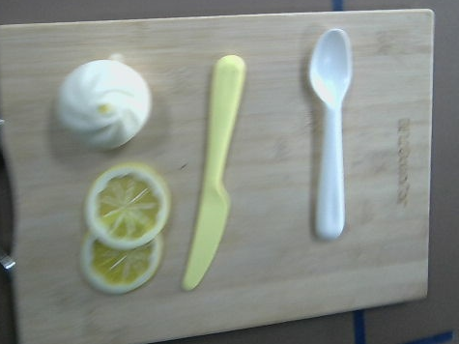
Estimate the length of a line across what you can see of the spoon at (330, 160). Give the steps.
Actual size ≈ 14.6 cm
Endpoints: (330, 30), (330, 239)
Size in the image = 239 - 30 = 209 px
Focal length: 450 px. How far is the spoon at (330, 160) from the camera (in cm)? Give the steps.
Distance = focal length · actual size / size in the image = 450 · 14.6 / 209 = 31.4 cm
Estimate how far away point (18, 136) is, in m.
0.284
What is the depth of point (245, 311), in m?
0.321
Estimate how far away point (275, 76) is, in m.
0.305
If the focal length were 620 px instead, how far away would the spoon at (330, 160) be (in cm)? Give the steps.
Distance = focal length · actual size / size in the image = 620 · 14.6 / 209 = 43.3 cm
